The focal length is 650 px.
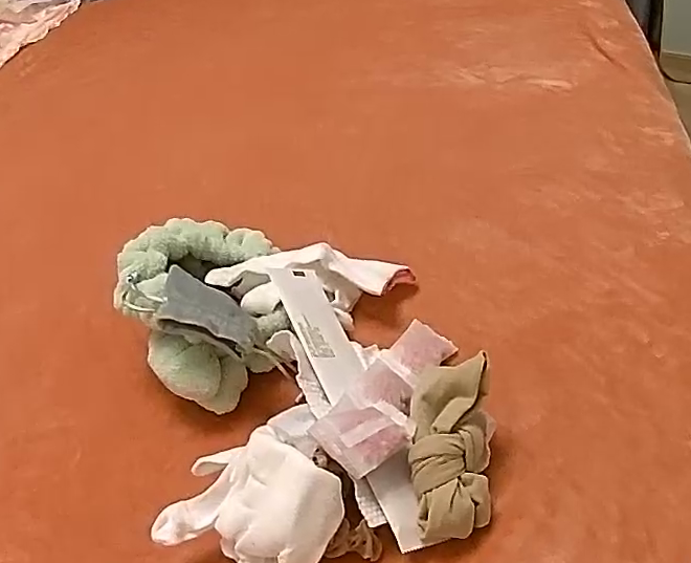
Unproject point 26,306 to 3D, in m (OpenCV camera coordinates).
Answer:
(-0.334, 0.016, 0.617)

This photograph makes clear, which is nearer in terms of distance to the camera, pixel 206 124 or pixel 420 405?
pixel 420 405

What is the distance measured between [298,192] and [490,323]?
0.28m

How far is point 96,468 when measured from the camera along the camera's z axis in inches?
17.47

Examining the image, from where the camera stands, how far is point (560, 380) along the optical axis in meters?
0.43

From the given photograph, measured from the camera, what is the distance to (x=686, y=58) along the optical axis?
73.57 inches

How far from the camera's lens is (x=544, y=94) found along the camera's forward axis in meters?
0.77

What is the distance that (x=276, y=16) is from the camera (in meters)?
1.17

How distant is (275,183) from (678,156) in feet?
1.46

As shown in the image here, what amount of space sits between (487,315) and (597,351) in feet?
0.30

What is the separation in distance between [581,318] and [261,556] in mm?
298

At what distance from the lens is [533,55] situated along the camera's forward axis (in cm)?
86.8

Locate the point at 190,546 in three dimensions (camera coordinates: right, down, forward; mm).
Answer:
(-104, 167, 384)

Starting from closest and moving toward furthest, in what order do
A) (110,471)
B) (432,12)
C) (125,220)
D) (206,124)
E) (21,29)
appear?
(110,471) < (125,220) < (206,124) < (432,12) < (21,29)

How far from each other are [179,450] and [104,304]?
209mm

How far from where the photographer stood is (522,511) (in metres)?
0.36

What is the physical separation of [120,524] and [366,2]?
3.415 ft

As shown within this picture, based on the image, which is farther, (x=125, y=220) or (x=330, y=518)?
(x=125, y=220)

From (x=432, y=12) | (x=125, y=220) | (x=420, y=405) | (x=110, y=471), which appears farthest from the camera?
(x=432, y=12)

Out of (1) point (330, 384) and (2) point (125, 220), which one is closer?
(1) point (330, 384)

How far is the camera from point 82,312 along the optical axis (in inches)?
23.13

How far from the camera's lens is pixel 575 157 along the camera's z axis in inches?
25.53

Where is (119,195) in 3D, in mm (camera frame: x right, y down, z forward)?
(-273, -110, 747)
